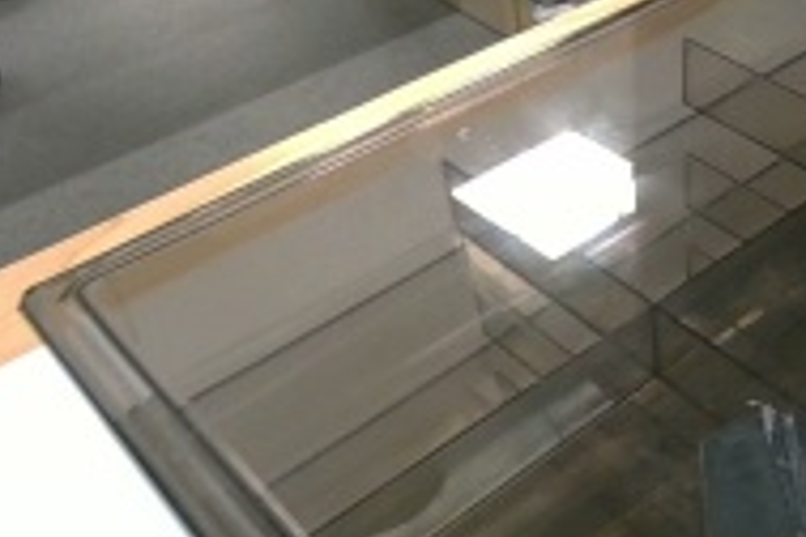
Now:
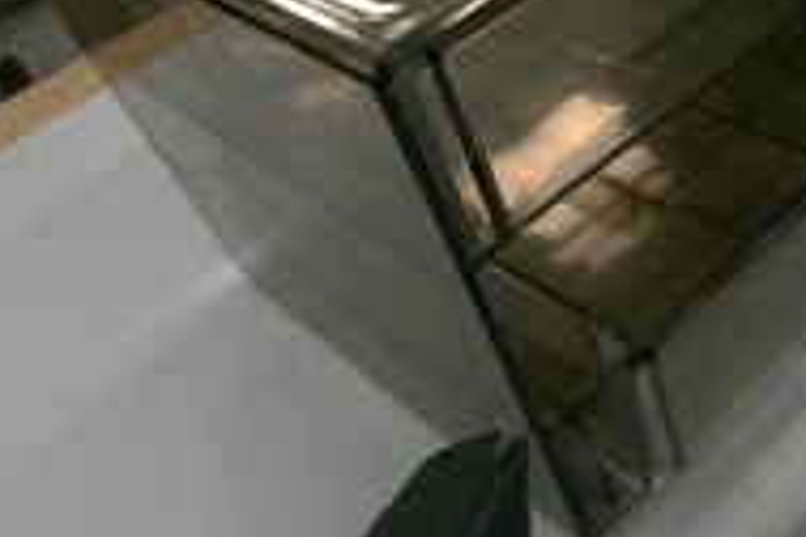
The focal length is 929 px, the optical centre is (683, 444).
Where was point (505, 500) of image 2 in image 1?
on the gripper
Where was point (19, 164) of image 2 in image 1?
[6, 391]
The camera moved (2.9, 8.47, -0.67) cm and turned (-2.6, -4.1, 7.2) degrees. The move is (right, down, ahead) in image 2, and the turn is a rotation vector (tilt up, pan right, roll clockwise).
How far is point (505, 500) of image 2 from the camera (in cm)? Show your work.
In image 1: it moves with the camera, so can't triangulate
Estimated depth: about 9.1 cm
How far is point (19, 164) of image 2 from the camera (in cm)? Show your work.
In image 1: (6, 391)
Lens distortion: too large to triangulate
Estimated depth: about 29.0 cm
